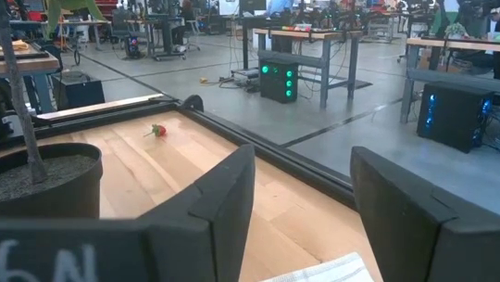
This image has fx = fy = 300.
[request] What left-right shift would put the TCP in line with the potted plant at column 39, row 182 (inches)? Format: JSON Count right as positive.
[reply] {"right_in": -10.4}
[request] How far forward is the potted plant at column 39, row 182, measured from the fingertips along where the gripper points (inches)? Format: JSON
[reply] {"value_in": 7.0}
